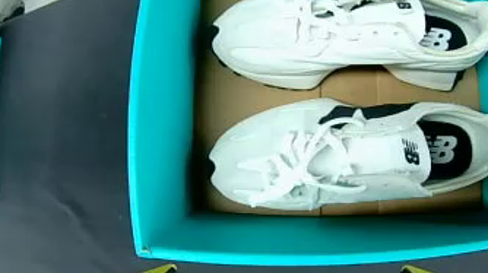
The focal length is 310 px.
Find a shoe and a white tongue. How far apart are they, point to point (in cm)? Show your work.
Shoe: at (301, 156), depth: about 24.7 cm
White tongue: at (398, 151), depth: about 24.5 cm
Offset in the image plane: about 8.1 cm
Depth offset = 24.7 - 24.5 = 0.2 cm
Distance = sqrt(offset in the image plane^2 + depth offset^2) = sqrt(8.1^2 + 0.2^2) = 8.1 cm
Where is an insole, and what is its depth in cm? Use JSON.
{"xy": [447, 139], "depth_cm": 28.9}
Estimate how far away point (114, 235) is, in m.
0.344
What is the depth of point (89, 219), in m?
0.343
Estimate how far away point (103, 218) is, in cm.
34.3
